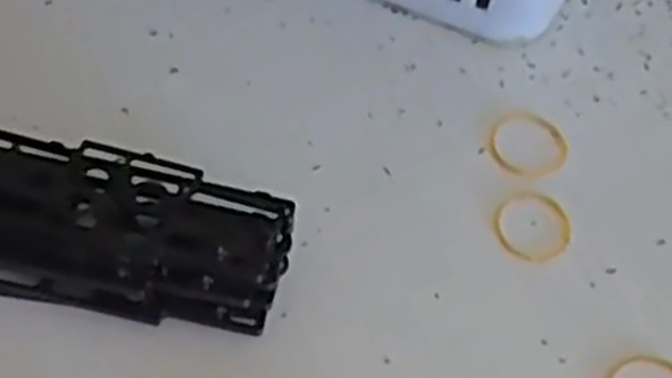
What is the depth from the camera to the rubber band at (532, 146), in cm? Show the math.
Edge pixels: (485, 146), (569, 147)
Real size across the line of sight: about 3.4 cm
Size in the image = sqrt((569 - 485)^2 + (147 - 146)^2) = 84 px
Focal length: about 1010 px
Depth = focal length * real size / size in the image = 1010 * 3.4 / 84 = 40.9 cm
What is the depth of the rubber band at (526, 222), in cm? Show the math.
Edge pixels: (491, 226), (571, 226)
Real size across the line of sight: about 3.0 cm
Size in the image = 571 - 491 = 80 px
Depth = focal length * real size / size in the image = 1010 * 3.0 / 80 = 37.9 cm
